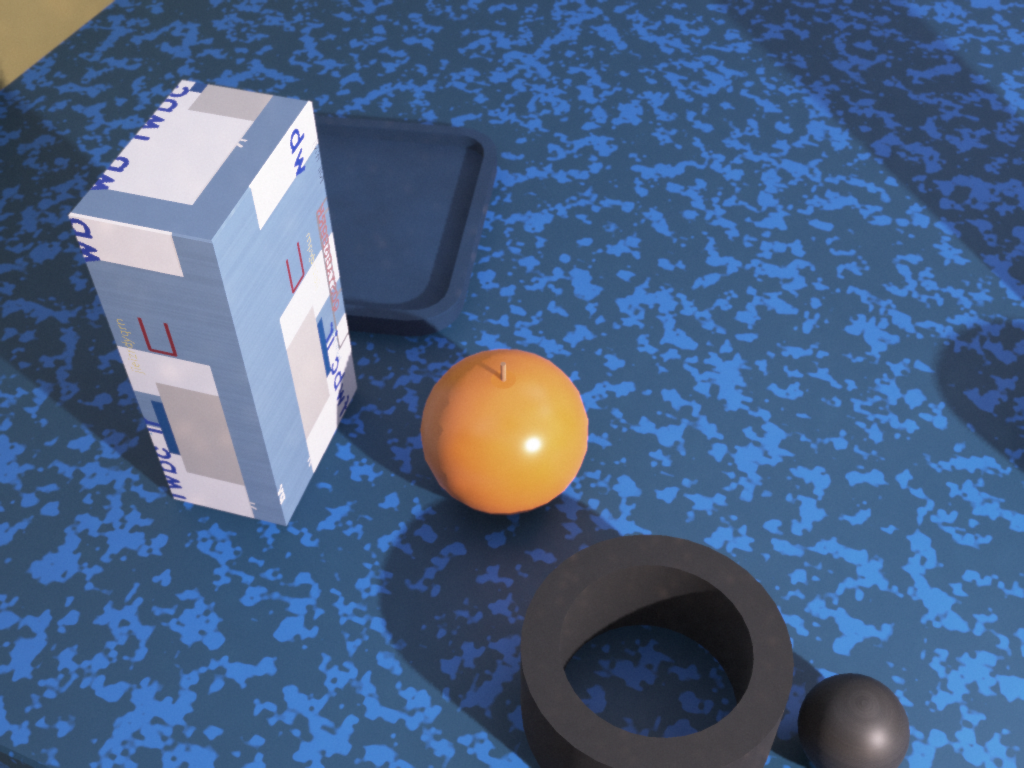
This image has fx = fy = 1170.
### From where this photo was taken, how far away is the spot at [549, 692]?
It's 0.448m away.

### Need depth of the box at [225, 294] from the camera.
It's about 0.447m away.

### Please estimate how far the box at [225, 294] lies from the spot at [257, 108].
Looks like 0.087m.

### camera to the ball at [853, 724] distance pls
About 0.446m.

### Estimate how far from the lens the spot at [427, 392] is.
Looks like 0.617m.

### Identify the one closer to the camera: the spot at [746, 612] or the spot at [303, 93].
The spot at [746, 612] sits closer.

### Tell me the distance from the viewpoint to the spot at [303, 462].
I'd say 0.564m.

### From this vantage point, how far off is the spot at [257, 108]?
The camera is 0.483m from the spot at [257, 108].

